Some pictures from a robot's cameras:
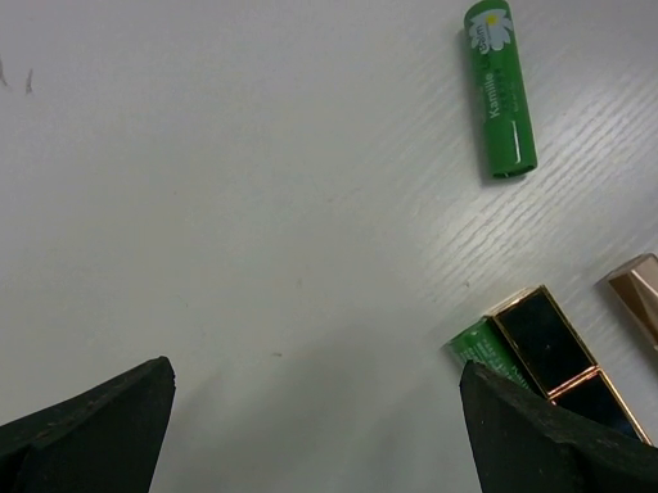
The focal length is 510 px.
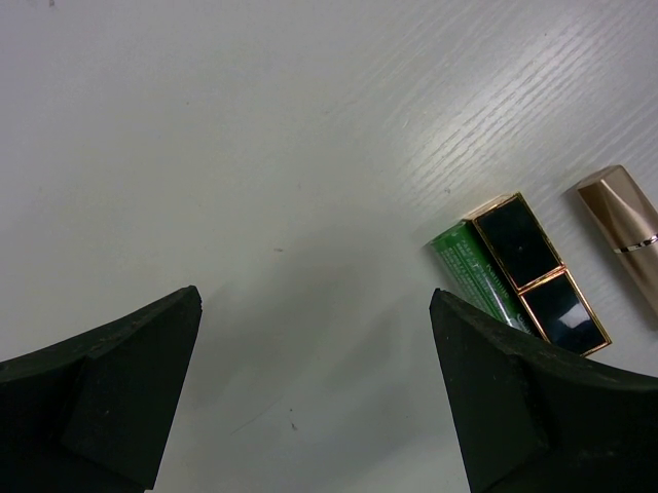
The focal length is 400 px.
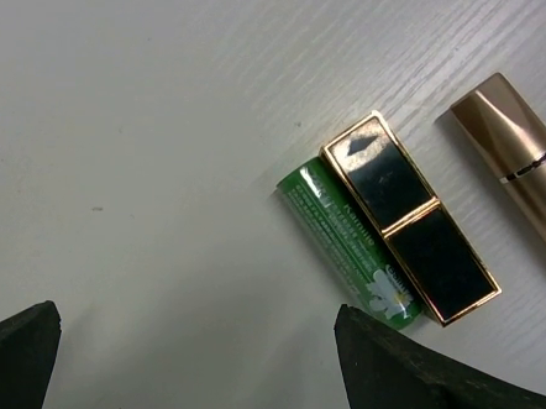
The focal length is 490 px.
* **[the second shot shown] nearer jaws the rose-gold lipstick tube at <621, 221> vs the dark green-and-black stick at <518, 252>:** the dark green-and-black stick
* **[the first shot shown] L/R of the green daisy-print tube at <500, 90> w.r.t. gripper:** right
